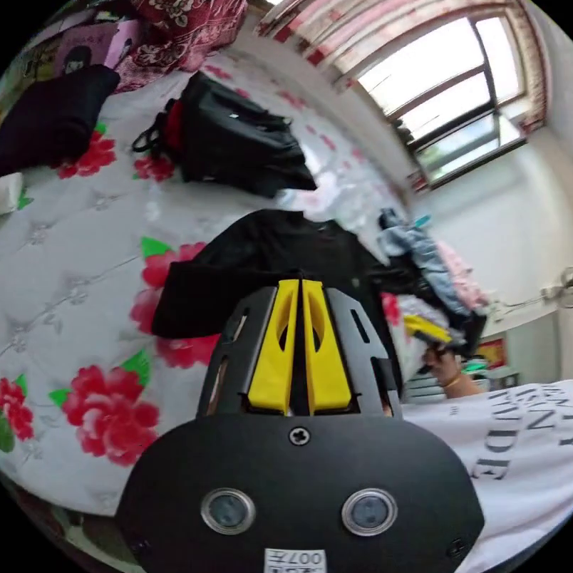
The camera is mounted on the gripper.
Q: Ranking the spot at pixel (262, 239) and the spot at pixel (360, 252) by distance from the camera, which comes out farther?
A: spot at pixel (360, 252)
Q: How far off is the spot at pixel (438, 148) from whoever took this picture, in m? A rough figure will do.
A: 1.63
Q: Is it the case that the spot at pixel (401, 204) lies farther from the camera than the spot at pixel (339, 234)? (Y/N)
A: Y.
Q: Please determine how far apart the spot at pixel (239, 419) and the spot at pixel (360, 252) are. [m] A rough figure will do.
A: 0.76
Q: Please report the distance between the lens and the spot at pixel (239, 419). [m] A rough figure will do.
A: 0.05
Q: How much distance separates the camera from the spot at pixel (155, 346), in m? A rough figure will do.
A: 0.24
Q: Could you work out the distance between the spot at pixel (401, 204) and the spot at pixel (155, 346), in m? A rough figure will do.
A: 2.53
